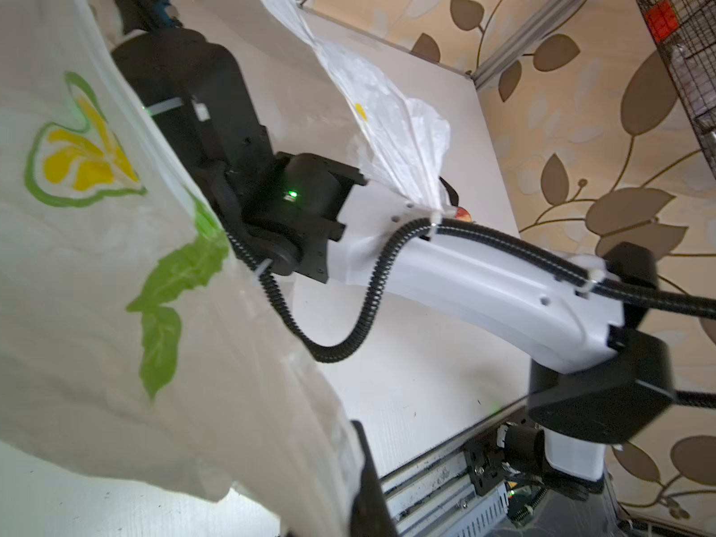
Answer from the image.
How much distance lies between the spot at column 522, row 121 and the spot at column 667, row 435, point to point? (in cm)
About 68.4 cm.
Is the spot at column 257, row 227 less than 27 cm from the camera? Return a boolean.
True
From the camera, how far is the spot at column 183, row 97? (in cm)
About 14.7 cm.
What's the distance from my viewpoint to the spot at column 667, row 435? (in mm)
About 593 mm.
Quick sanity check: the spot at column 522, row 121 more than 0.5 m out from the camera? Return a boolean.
True
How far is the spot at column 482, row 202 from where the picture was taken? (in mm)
About 670 mm.
